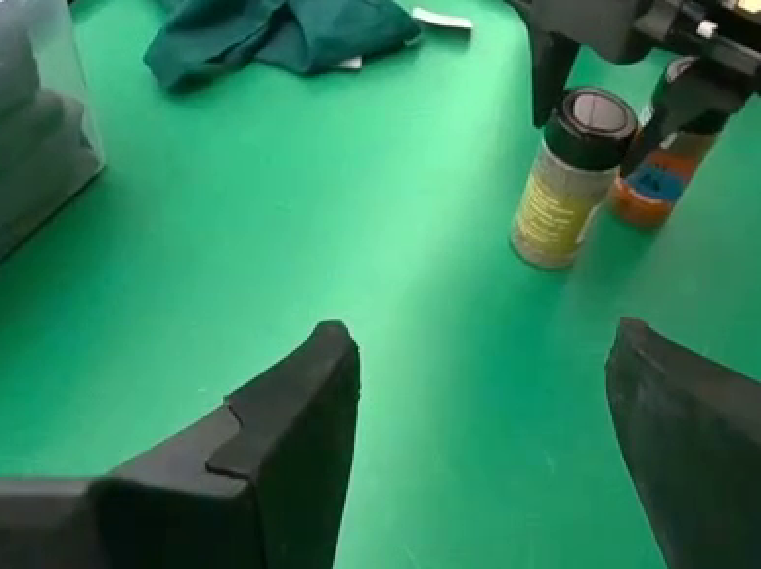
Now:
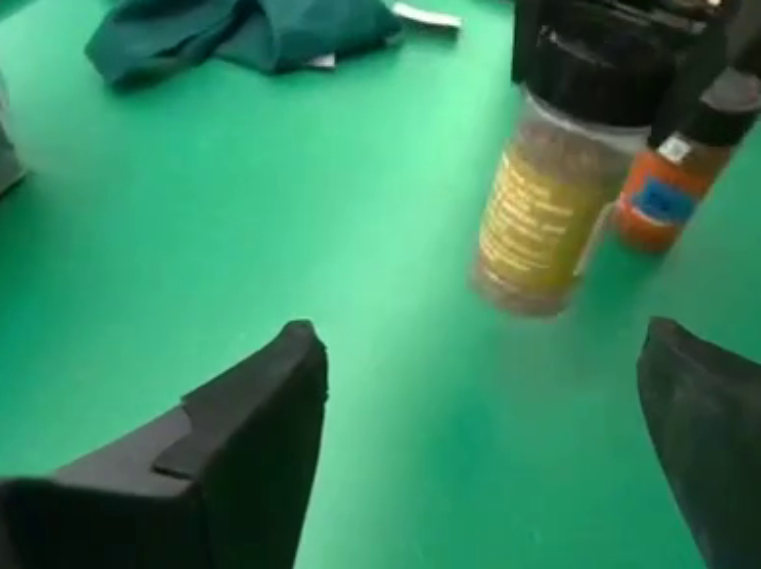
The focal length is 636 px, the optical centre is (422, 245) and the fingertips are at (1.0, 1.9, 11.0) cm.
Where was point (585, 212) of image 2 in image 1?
[584, 210]
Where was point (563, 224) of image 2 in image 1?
[569, 218]
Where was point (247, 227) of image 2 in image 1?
[293, 213]
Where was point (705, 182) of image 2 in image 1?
[692, 164]
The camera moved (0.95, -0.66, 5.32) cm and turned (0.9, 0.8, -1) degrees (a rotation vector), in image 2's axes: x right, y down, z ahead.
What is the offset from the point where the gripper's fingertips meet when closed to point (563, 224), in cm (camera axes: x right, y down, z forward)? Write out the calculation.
Same point in image 1: (569, 218)
Lens distortion: small
Without the rotation = (569, 218) rotated by (-0.9, -0.8, 1) degrees = (560, 231)
Parallax in y = 231 - 224 = 7 px, too small to triangulate
Depth ≈ 21.6 cm
Right of the camera = (x - centre x) × depth / focal length = (563 - 422) × 21.6 / 636 = 4.8 cm
Down from the camera = (y - centre y) × depth / focal length = (224 - 245) × 21.6 / 636 = -0.7 cm
Offset = (right, down, depth) - fingertips = (4.8, -0.7, 21.6) - (1.0, 1.9, 11.0) = (3.8, -2.6, 10.6) cm
Is that point where the fingertips would close? no
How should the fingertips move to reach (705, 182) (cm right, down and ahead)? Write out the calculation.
Same point in image 1: (692, 164)
Lens distortion: small
Without the rotation = (692, 164) rotated by (-0.9, -0.8, 1) degrees = (682, 179)
Parallax in x = 682 - 705 = -23 px
Pixels from centre = 682 - 422 = 260 px
Depth = (focal length × move right - pixels from centre × move ahead) / parallax = (636 × 0.95 - 260 × 5.32) / (-23) = (604.2 - 1383.2) / (-23) = -779 / (-23) = 33.9 cm
Right of the camera = (x - centre x) × depth / focal length = (705 - 422) × 33.9 / 636 = 15.1 cm
Down from the camera = (y - centre y) × depth / focal length = (182 - 245) × 33.9 / 636 = -3.4 cm
Offset = (right, down, depth) - fingertips = (15.1, -3.4, 33.9) - (1.0, 1.9, 11.0) = (14.1, -5.3, 22.9) cm
Is that point where the fingertips would close? no
